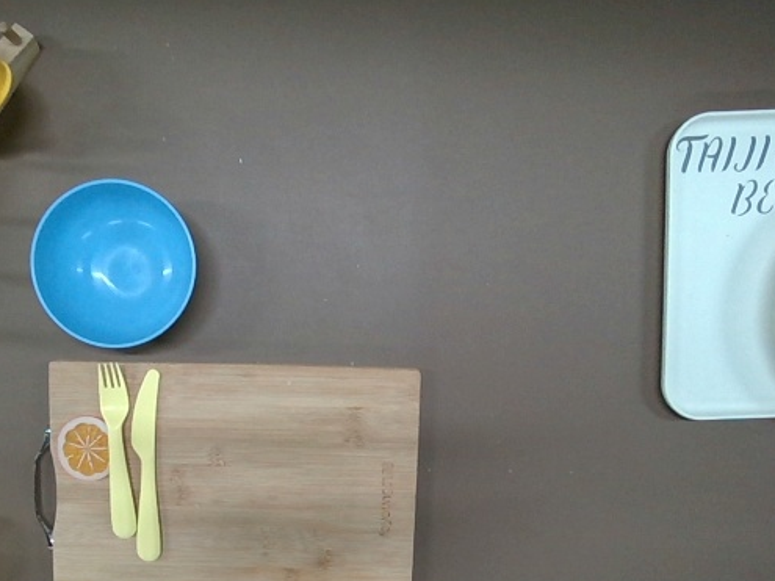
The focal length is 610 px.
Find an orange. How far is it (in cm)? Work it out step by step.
Location: (83, 447)
Edges: (82, 417), (82, 478)
Apparent size = 478 - 417 = 61 px
Actual size ~ 5.6 cm
Distance from the camera = focal length * actual size / apparent size = 610 * 5.6 / 61 = 56.0 cm
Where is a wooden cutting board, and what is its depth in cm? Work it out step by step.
Location: (288, 462)
Edges: (56, 488), (414, 498)
Apparent size = sqrt((414 - 56)**2 + (498 - 488)**2) = 358 px
Actual size ~ 32.5 cm
Distance from the camera = focal length * actual size / apparent size = 610 * 32.5 / 358 = 55.4 cm
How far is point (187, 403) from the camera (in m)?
0.54
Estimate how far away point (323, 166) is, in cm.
53.5
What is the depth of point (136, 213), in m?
0.52
